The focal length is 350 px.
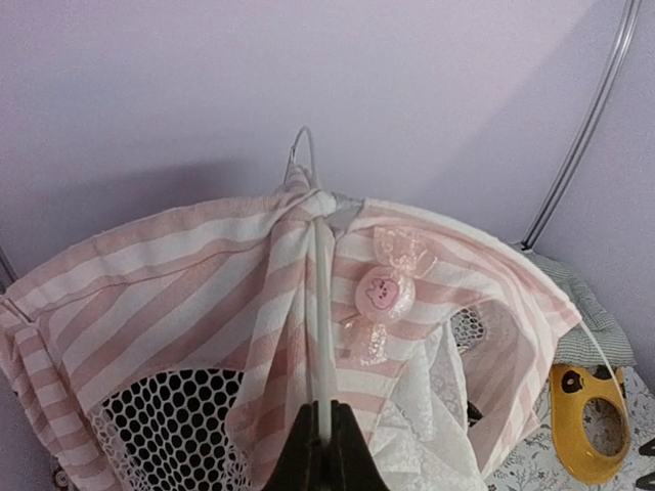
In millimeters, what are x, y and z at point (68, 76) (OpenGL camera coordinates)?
(-267, 172, -268)

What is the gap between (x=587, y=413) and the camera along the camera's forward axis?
50.0 cm

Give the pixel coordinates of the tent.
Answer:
[194,297]

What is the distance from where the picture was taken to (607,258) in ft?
2.285

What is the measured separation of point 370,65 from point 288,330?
39.6 centimetres

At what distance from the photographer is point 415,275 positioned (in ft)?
0.436

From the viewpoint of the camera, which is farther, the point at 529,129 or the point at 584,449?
the point at 529,129

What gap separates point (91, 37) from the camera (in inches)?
10.06

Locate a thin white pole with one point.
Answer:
(323, 317)

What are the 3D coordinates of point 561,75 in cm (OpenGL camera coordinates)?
(48.0, 33.6, -54.0)

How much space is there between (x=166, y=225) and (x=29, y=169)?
1.135ft

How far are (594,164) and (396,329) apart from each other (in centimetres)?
89.8

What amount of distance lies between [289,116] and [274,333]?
0.358 metres

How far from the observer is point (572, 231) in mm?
794

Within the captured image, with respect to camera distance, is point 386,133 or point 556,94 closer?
point 386,133

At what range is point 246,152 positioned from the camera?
16.65 inches

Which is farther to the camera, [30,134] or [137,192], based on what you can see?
[137,192]

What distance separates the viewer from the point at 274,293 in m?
0.111

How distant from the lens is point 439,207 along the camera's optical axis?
65.3cm
